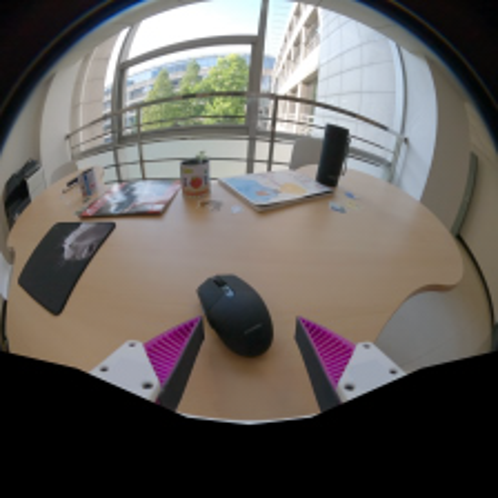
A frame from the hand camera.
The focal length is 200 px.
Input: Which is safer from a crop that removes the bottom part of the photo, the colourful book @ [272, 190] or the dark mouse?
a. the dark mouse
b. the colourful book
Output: b
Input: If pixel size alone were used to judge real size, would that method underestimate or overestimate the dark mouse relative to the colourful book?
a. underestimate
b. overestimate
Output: b
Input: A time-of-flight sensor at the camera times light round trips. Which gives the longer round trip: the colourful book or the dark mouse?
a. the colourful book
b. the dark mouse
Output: a
